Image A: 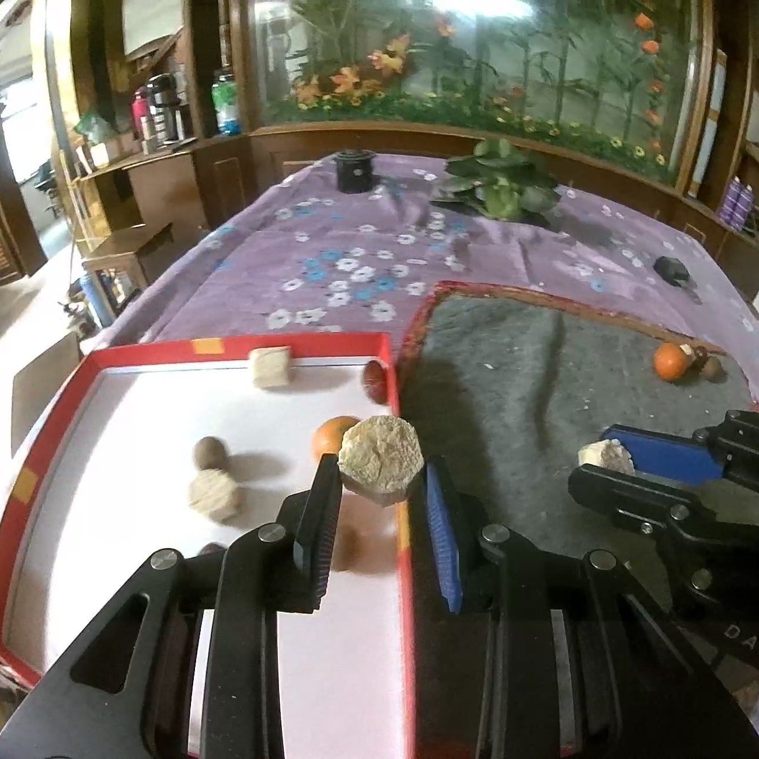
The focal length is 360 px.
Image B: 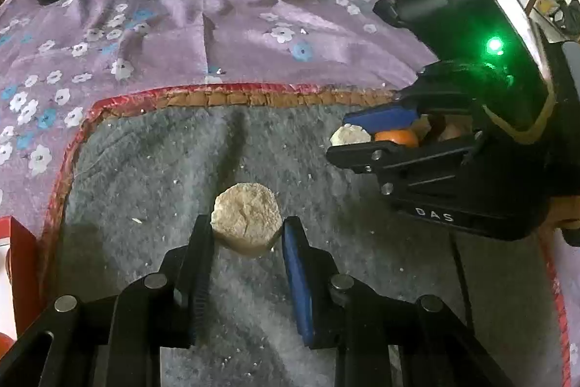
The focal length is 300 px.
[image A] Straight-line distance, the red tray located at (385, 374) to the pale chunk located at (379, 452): 11.8 cm.
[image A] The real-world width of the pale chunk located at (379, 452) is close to 2.7 cm.
